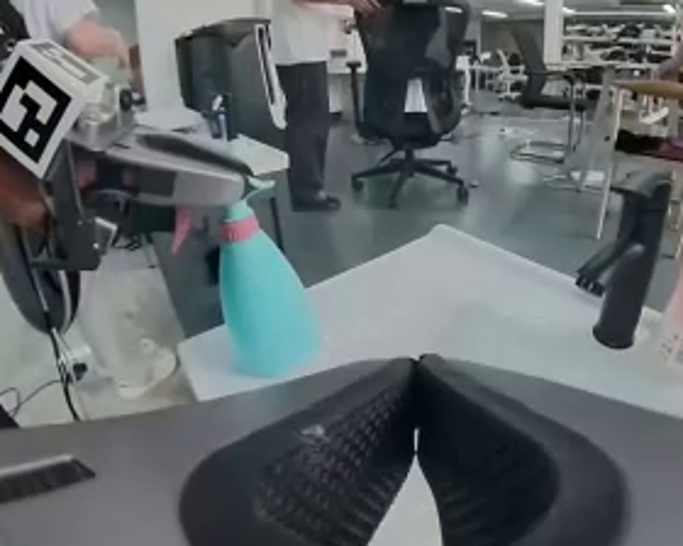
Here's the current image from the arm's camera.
Please report how much more distance separates the camera from point (598, 25) than from point (325, 266). (in metres) Answer in JSON.
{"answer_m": 2.89}
is point (674, 269) nearer to camera compared to point (559, 135)
Answer in JSON.
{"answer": true}
what is distance of point (550, 340) to the camera
(in metres) Answer in JSON.
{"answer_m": 0.37}
